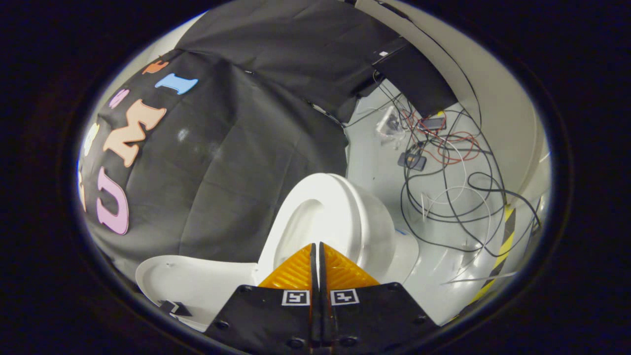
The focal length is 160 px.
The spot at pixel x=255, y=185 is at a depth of 0.704 meters.
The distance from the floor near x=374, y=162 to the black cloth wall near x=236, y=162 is 0.620 meters.
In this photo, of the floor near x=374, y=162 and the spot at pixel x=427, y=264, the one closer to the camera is the spot at pixel x=427, y=264.
